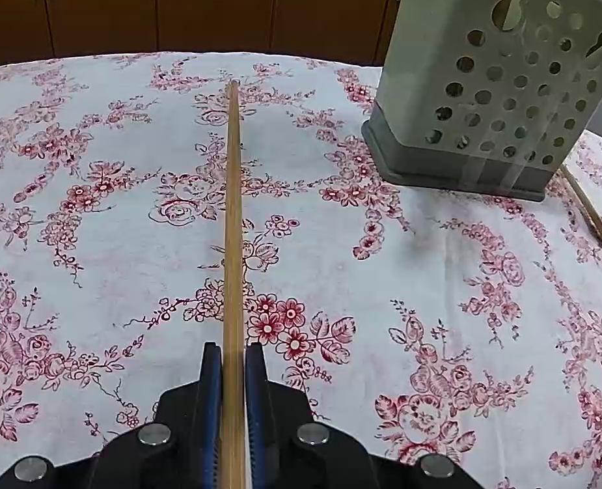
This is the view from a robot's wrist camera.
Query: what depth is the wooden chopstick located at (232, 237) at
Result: 0.162 m
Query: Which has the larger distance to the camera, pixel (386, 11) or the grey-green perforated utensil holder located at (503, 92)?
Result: Pixel (386, 11)
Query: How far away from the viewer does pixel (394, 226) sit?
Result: 0.188 m
